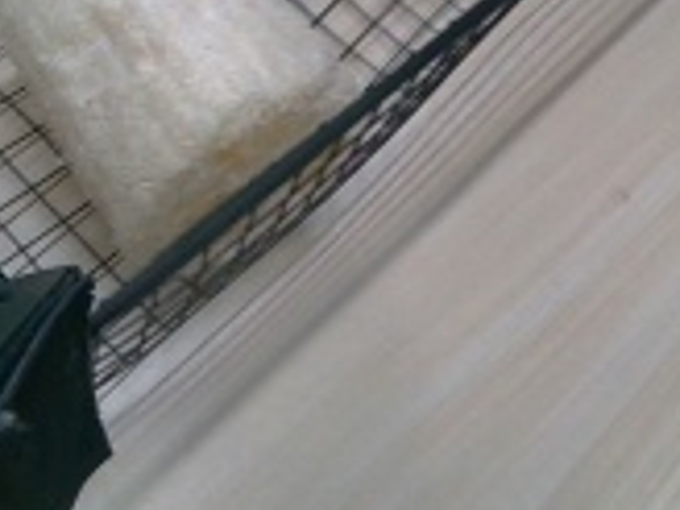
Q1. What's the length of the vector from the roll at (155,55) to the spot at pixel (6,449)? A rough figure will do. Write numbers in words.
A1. Thirteen centimetres.

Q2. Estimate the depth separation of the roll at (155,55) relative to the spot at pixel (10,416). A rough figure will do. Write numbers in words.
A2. Twelve centimetres.

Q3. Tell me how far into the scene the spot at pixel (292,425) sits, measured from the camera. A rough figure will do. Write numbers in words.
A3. Twenty-three centimetres.

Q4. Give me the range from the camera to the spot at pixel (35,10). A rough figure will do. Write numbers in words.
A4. Twenty centimetres.

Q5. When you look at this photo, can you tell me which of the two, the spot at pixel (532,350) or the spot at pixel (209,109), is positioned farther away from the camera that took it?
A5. The spot at pixel (532,350).

